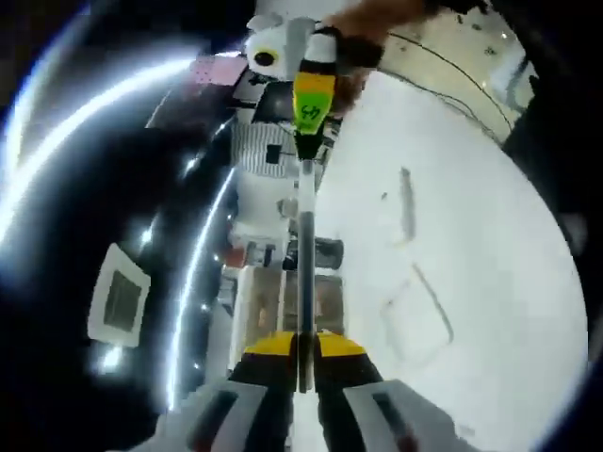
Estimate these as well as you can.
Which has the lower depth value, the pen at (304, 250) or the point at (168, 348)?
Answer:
The pen at (304, 250).
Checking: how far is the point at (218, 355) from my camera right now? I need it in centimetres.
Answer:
417.0 cm.
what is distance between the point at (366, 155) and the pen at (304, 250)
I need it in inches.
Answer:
16.0 in.
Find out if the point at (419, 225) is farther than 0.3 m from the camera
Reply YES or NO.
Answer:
NO.
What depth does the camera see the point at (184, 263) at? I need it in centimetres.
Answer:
332.5 cm.
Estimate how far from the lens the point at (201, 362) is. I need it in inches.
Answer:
153.4 in.
